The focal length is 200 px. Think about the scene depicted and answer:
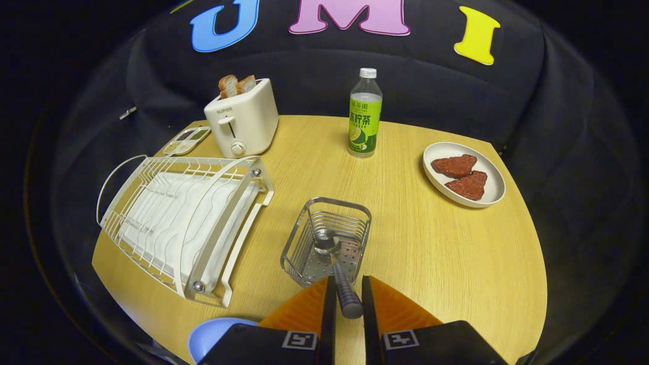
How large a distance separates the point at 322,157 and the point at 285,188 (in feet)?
0.373

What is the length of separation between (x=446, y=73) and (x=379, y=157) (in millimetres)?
420

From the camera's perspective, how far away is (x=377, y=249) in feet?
0.829

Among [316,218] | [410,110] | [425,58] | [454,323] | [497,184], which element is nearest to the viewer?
[454,323]

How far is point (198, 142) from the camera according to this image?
0.523 metres

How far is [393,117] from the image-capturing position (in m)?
0.611

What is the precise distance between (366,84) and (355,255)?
1.028ft

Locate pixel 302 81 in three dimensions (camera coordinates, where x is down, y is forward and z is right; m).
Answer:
(-0.364, 0.559, -0.079)

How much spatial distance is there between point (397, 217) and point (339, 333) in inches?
8.25

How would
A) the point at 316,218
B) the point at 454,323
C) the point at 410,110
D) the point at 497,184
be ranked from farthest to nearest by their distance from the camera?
the point at 410,110 → the point at 497,184 → the point at 316,218 → the point at 454,323

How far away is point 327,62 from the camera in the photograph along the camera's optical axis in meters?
0.503

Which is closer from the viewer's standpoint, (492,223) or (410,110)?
(492,223)

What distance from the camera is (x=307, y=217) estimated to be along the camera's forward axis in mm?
230

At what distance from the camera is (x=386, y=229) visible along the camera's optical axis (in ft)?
0.910

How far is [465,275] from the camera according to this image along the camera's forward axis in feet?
0.659

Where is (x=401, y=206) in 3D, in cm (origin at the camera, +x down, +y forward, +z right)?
(4.3, 30.7, 12.3)

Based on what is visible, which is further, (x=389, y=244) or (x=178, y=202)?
(x=178, y=202)

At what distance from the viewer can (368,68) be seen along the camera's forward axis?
0.300 m

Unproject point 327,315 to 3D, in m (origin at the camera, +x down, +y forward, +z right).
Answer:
(0.078, 0.084, -0.001)

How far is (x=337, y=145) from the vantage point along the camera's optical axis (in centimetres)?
44.9

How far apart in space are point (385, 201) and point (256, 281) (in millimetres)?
243

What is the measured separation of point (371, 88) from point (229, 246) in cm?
36.7

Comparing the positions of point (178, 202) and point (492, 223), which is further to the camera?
point (178, 202)
